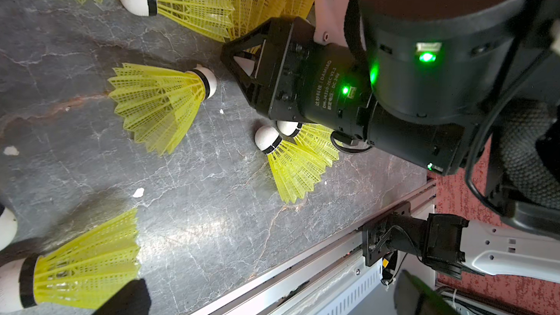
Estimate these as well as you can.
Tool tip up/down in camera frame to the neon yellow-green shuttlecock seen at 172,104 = up
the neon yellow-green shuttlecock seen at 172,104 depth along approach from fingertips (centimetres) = 10.5
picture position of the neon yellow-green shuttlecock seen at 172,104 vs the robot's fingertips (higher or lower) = higher
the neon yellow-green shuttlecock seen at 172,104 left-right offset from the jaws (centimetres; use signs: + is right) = -6.8
